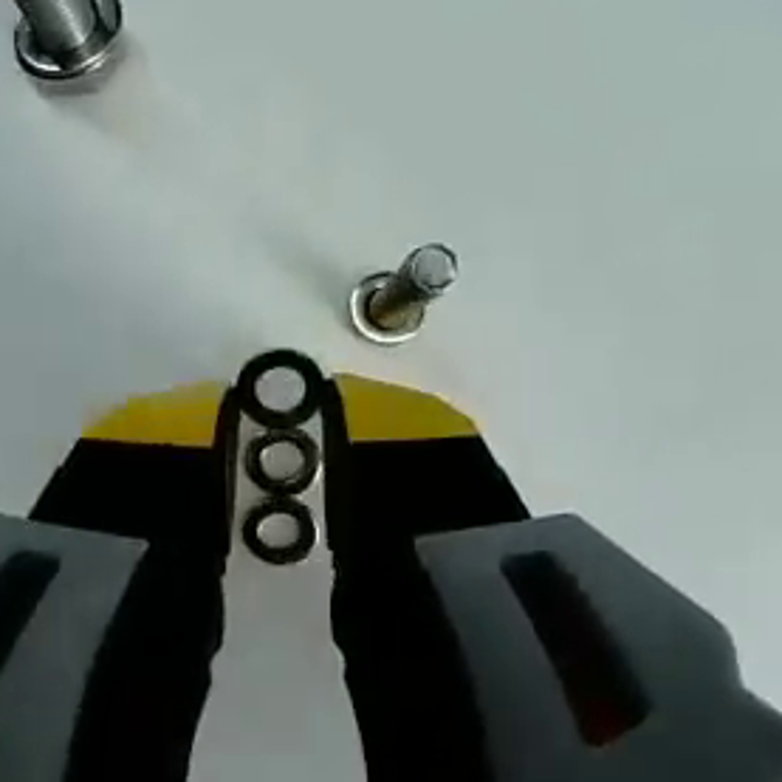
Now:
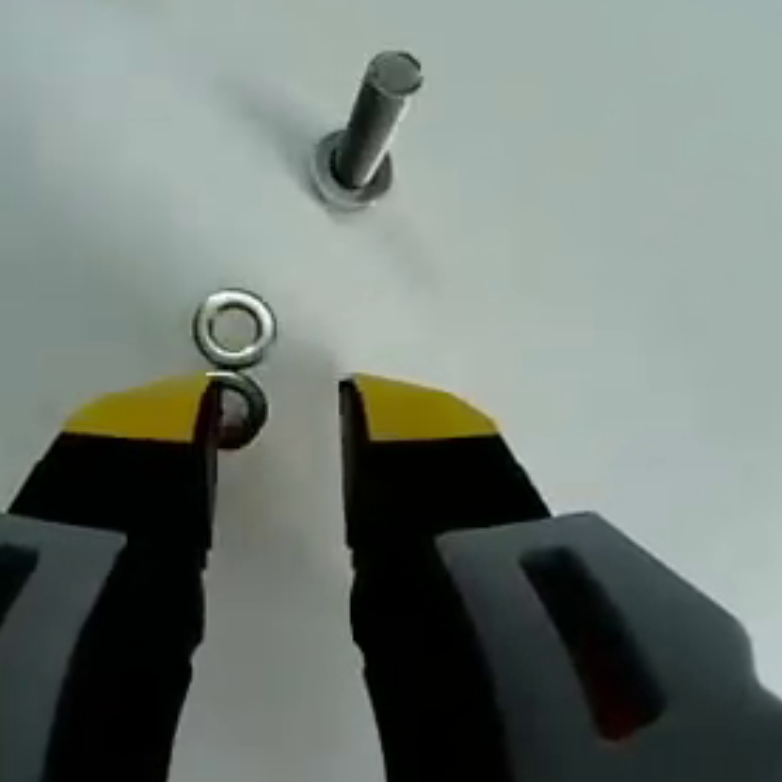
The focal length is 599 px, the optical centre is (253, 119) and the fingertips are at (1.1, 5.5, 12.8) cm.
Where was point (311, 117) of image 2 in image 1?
[340, 253]
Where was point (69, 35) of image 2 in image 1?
[89, 190]
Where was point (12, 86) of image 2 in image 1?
[42, 243]
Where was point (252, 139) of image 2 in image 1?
[286, 283]
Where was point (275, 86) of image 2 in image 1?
[303, 228]
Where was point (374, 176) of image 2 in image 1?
[408, 312]
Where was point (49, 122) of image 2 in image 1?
[83, 279]
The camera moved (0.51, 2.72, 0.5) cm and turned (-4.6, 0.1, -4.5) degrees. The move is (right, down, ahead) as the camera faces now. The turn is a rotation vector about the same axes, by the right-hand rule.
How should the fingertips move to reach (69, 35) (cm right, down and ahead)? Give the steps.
In image 1: (89, 190)
Lens distortion: small
With the camera's turn undone = (89, 190) rotated by (4.6, -0.1, 4.5) degrees = (86, 129)
Parallax in y = 129 - 35 = 94 px
Pixels from centre = 129 - 119 = 10 px
Depth = (focal length * move down - pixels from centre * move ahead) / parallax = (599 * 2.72 - 10 * 0.5) / 94 = (1629.28 - 5) / 94 = 1624.28 / 94 = 17.3 cm
Right of the camera: about -5.5 cm
Down from the camera: about -2.5 cm
From the fingertips = (right, down, depth) - fingertips = (-5.5, -2.5, 17.3) - (1.1, 5.5, 12.8) = (-6.6, -8.0, 4.5) cm
If I closed now, would that point be between the fingertips? no
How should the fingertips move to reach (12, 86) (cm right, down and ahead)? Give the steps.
In image 1: (42, 243)
Lens distortion: too large to triangulate
Depth: about 16.1 cm
Right of the camera: about -6.9 cm
Down from the camera: about -1.0 cm
From the fingertips = (right, down, depth) - fingertips = (-6.9, -1.0, 16.1) - (1.1, 5.5, 12.8) = (-8.0, -6.5, 3.3) cm
If I closed now, would that point be between the fingertips? no
